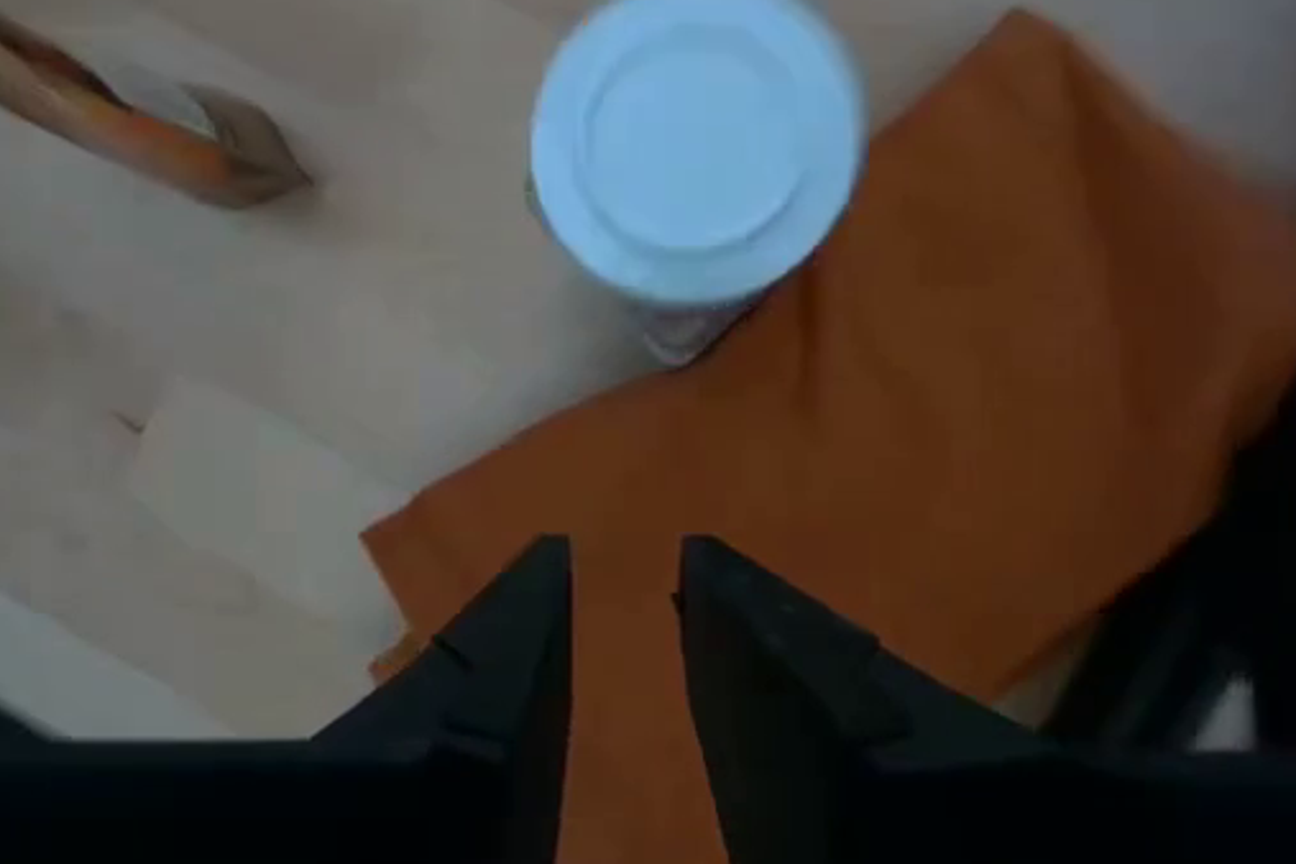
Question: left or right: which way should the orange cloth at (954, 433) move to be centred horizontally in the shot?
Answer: left

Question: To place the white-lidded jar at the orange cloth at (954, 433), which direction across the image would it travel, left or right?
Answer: right

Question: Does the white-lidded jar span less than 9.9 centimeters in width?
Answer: Yes.

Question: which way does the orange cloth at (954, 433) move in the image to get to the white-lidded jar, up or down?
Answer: up

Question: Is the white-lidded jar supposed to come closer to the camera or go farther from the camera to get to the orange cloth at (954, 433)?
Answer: farther

